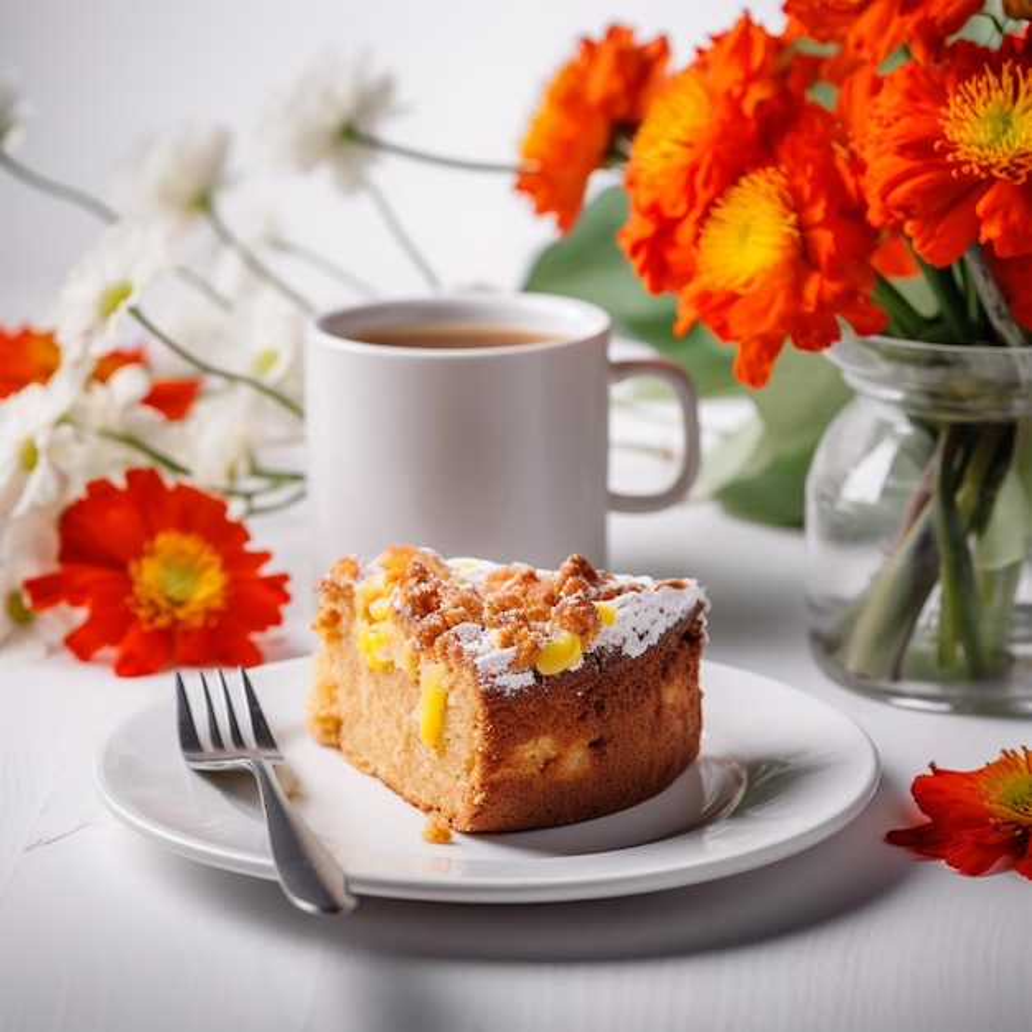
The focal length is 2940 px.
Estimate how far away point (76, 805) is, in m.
0.777
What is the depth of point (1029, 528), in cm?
81.3
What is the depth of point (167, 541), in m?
0.885
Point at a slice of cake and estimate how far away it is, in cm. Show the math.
Location: (506, 684)
Edge pixels: (315, 665), (698, 704)
Apparent size = sqrt((698 - 315)**2 + (704 - 665)**2) = 385 px
Actual size ~ 9.8 cm
Depth = focal length * actual size / apparent size = 2940 * 9.8 / 385 = 74.8 cm
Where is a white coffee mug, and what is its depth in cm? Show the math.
Location: (470, 429)
Edge pixels: (309, 429), (698, 429)
Apparent size = 698 - 309 = 389 px
Actual size ~ 11.6 cm
Depth = focal length * actual size / apparent size = 2940 * 11.6 / 389 = 87.7 cm
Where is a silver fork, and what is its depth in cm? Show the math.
Location: (282, 818)
Edge pixels: (177, 673), (338, 910)
Apparent size = sqrt((338 - 177)**2 + (910 - 673)**2) = 287 px
Actual size ~ 6.7 cm
Depth = focal length * actual size / apparent size = 2940 * 6.7 / 287 = 68.6 cm
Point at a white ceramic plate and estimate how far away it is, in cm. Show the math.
Location: (630, 851)
Edge pixels: (109, 805), (867, 798)
Apparent size = sqrt((867 - 109)**2 + (805 - 798)**2) = 758 px
Actual size ~ 19.0 cm
Depth = focal length * actual size / apparent size = 2940 * 19.0 / 758 = 73.7 cm
